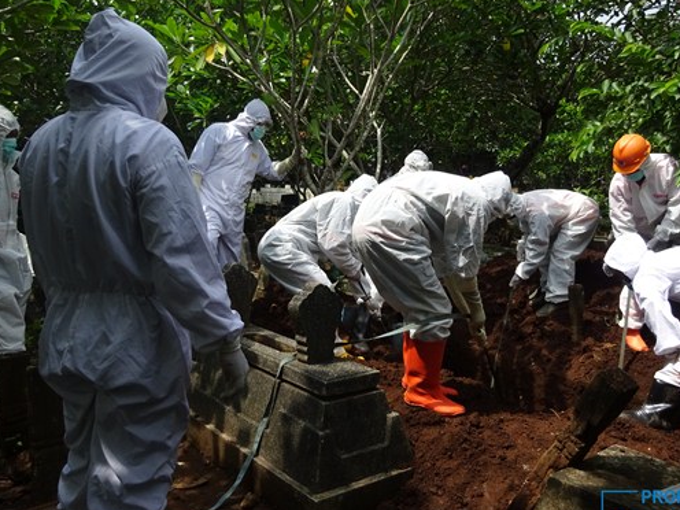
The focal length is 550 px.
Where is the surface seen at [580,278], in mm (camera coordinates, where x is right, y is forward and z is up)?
(2885, 6458, -287)

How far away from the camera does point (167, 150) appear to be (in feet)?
6.11

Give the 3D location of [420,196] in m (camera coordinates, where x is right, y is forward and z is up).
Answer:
(0.58, 3.95, 0.42)

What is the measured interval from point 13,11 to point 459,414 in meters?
3.74

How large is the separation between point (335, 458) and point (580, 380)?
249cm

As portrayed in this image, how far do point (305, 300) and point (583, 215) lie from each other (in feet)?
14.0

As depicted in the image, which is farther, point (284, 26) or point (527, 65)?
point (527, 65)

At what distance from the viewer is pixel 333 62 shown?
23.4ft

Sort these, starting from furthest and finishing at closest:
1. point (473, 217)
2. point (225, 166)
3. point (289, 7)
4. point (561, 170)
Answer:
point (561, 170), point (225, 166), point (289, 7), point (473, 217)

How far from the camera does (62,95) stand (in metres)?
10.2

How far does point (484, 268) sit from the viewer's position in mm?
7142

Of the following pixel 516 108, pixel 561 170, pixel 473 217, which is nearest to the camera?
pixel 473 217

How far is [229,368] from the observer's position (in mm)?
2147

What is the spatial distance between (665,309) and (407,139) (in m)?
5.33

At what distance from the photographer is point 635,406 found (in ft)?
12.4

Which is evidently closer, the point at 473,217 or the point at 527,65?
the point at 473,217

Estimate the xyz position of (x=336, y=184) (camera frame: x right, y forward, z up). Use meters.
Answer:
(-0.03, 5.80, 0.75)

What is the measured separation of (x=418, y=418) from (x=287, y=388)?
3.58ft

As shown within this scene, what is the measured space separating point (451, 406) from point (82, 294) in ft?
8.61

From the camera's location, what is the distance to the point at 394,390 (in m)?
4.25

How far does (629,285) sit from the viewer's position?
14.3 ft

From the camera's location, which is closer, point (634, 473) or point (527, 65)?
point (634, 473)

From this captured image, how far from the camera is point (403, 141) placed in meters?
8.25
